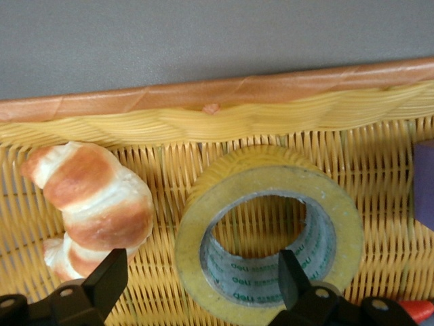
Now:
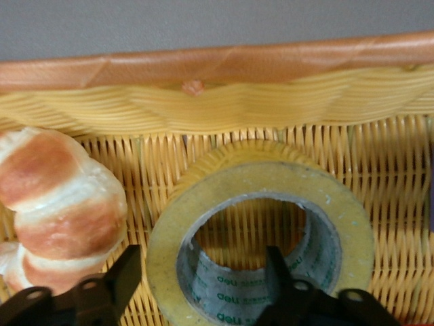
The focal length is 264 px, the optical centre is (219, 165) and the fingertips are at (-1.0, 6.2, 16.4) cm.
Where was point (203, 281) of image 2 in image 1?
[220, 267]
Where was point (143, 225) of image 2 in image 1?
[165, 221]
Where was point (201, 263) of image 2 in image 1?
[217, 253]
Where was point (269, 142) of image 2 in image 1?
[273, 146]
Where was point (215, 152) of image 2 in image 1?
[227, 157]
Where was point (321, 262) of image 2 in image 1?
[319, 247]
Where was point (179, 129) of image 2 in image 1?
[195, 138]
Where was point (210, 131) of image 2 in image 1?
[222, 139]
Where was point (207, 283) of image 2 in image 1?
[223, 269]
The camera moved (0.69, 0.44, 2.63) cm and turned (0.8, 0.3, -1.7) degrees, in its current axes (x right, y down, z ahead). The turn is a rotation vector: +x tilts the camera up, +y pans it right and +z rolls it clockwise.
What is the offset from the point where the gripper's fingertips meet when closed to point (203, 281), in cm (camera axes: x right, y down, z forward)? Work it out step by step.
Same point in image 1: (220, 267)
Lens distortion: small, but the parallax is too slight for a reliable depth
Depth ≈ 16.0 cm
Right of the camera = (x - centre x) × depth / focal length = (203 - 219) × 16.0 / 264 = -1.0 cm
Down from the camera = (y - centre y) × depth / focal length = (281 - 165) × 16.0 / 264 = 7.0 cm
From the fingertips = (right, down, depth) - fingertips = (-1.0, 7.0, 16.0) - (-1.0, 6.2, 16.4) = (0.0, 0.8, -0.4) cm
Is that point where the fingertips would close? yes
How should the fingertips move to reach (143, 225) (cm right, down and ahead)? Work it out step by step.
Same point in image 1: (165, 221)
Lens distortion: small
With the camera's turn undone = (165, 221) rotated by (-0.8, -0.3, 1.7) degrees = (162, 223)
Shift in x = 162 - 143 = 19 px
Pixels from centre = 162 - 219 = -57 px
Depth = (focal length × move right - pixels from centre × move ahead) / shift = (264 × 0.69 - (-57) × 2.63) / 19 = (182.16 - (-149.91)) / 19 = 332.07 / 19 = 17.5 cm
Right of the camera = (x - centre x) × depth / focal length = (143 - 219) × 17.5 / 264 = -5.0 cm
Down from the camera = (y - centre y) × depth / focal length = (225 - 165) × 17.5 / 264 = 4.0 cm
From the fingertips = (right, down, depth) - fingertips = (-5.0, 4.0, 17.5) - (-1.0, 6.2, 16.4) = (-4.0, -2.2, 1.1) cm
Is that point where the fingertips would close? no
